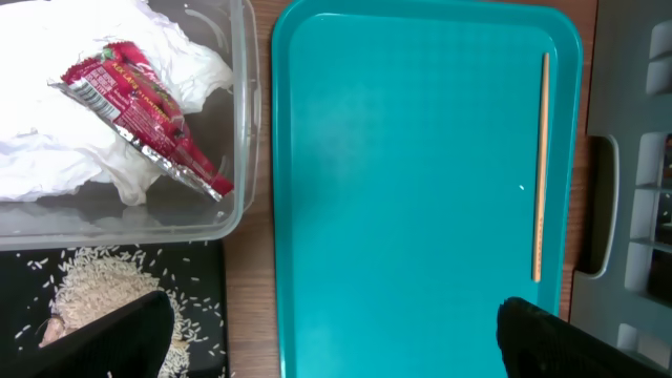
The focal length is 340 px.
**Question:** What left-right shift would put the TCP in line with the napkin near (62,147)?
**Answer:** Left by 8.1 inches

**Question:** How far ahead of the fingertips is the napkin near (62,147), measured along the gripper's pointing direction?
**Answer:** Roughly 6.7 inches

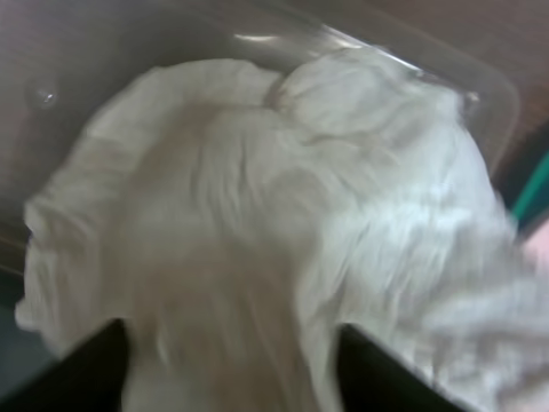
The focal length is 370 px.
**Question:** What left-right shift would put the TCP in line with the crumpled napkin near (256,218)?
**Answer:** Right by 0.3 inches

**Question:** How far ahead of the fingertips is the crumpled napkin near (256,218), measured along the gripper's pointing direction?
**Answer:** Roughly 1.6 inches

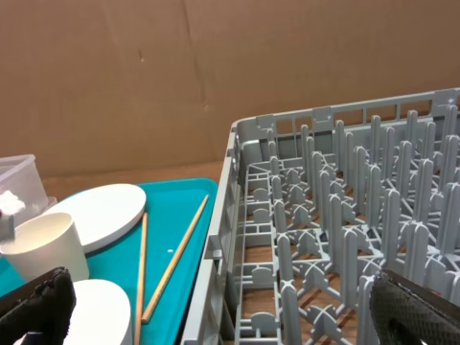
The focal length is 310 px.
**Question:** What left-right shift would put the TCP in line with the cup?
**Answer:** Left by 7.1 inches

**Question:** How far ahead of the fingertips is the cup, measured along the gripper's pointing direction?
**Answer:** Roughly 7.1 inches

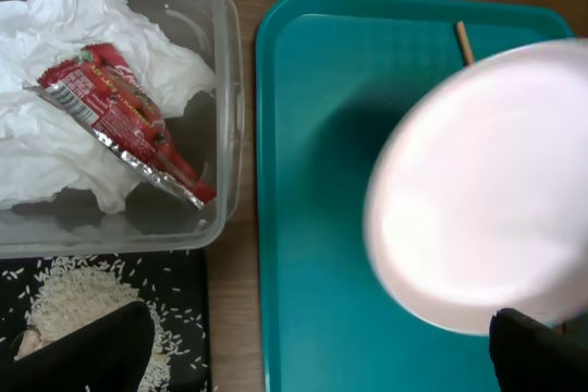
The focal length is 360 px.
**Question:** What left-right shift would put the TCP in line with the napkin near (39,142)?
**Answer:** Left by 8.0 inches

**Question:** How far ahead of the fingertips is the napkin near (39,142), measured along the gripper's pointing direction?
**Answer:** Roughly 6.8 inches

